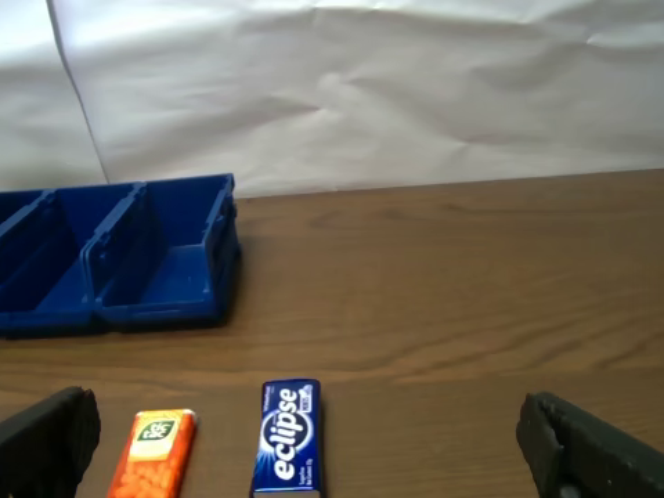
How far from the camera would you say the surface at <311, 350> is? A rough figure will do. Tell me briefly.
It's roughly 36 cm from the lens.
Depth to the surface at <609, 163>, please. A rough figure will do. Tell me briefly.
I'd estimate 62 cm.
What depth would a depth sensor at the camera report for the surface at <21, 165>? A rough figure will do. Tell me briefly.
Its depth is about 56 cm.
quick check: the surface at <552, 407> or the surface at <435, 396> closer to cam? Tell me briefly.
Closer: the surface at <552, 407>
